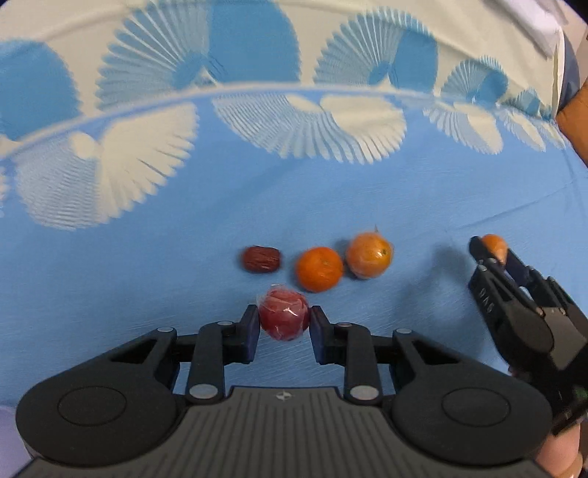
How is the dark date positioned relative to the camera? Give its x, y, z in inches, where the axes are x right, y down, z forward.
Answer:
(-0.9, 0.5, 8.4)
